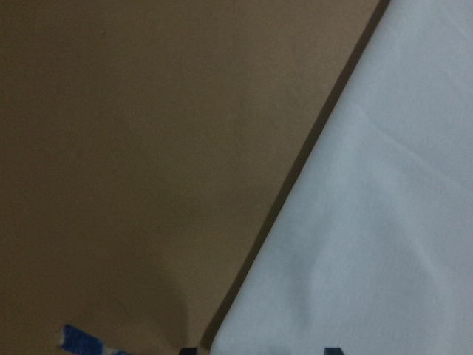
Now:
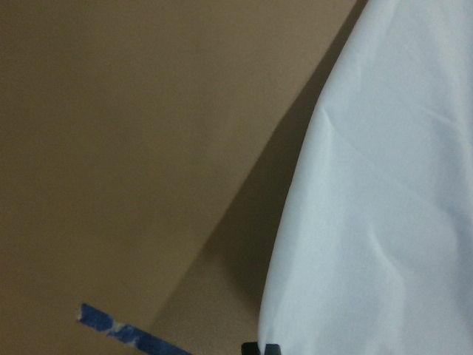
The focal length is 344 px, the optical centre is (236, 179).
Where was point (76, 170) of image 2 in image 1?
[60, 164]
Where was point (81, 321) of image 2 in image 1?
[64, 347]
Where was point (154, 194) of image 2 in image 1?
[154, 194]
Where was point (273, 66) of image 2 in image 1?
[298, 44]
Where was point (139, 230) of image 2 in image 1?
[136, 237]
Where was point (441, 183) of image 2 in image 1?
out of view
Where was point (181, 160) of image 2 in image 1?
[187, 153]
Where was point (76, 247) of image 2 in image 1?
[59, 257]
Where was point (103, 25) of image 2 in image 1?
out of view
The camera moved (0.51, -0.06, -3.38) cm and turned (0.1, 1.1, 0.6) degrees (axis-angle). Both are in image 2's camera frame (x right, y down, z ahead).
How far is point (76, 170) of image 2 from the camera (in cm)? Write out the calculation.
In image 1: (60, 164)
Lens distortion: small
Without the rotation = (60, 164) rotated by (-0.1, -1.1, -0.6) degrees = (51, 166)
Parallax in x = 51 - 76 = -25 px
Pixels from centre = 51 - 236 = -185 px
Depth = (focal length * move right - pixels from centre * move ahead) / parallax = (344 * 0.51 - (-185) * (-3.38)) / (-25) = (175.44 - 625.3) / (-25) = -449.86 / (-25) = 18.0 cm
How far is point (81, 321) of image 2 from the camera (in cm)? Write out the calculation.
In image 1: (64, 347)
Lens distortion: small
Without the rotation = (64, 347) rotated by (-0.1, -1.1, -0.6) degrees = (57, 351)
Parallax in y = 351 - 321 = 30 px
Pixels from centre = 351 - 179 = 172 px
Depth = (focal length * move down - pixels from centre * move ahead) / parallax = (344 * (-0.06) - 172 * (-3.38)) / 30 = (-20.64 - (-581.36)) / 30 = 560.72 / 30 = 18.7 cm
